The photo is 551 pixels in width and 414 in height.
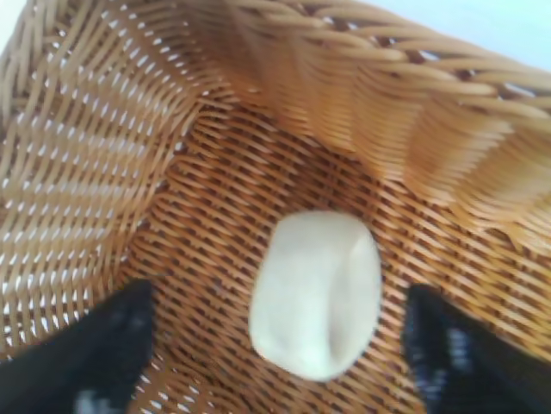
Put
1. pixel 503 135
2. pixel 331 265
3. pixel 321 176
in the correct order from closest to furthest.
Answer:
pixel 503 135 → pixel 331 265 → pixel 321 176

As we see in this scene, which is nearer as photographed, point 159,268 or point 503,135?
point 503,135

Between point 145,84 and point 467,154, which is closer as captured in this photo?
point 467,154

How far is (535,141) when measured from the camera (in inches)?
4.42

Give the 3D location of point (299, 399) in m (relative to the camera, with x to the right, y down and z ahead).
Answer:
(0.009, 0.084, 0.185)

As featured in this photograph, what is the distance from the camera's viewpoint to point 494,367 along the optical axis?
7.9 cm

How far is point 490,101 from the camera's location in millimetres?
109

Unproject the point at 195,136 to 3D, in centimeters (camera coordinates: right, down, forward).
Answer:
(-3.8, -2.8, 20.2)

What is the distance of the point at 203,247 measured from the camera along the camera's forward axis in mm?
198

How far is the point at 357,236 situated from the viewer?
0.519 feet

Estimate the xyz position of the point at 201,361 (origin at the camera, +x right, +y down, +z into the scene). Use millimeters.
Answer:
(-35, 73, 198)

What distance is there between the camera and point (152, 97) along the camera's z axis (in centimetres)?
18.5

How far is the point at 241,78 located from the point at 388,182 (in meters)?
0.073

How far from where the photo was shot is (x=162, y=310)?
200 millimetres

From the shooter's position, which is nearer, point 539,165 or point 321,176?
point 539,165

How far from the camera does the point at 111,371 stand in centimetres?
9.6

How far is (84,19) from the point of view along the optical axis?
14.5cm

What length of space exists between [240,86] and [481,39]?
0.103 meters

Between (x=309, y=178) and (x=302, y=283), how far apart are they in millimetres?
58

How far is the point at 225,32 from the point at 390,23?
0.184 ft

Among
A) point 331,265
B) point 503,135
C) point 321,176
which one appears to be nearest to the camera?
point 503,135

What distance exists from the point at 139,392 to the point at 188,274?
0.050m

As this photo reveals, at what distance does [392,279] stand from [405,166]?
4.7 centimetres
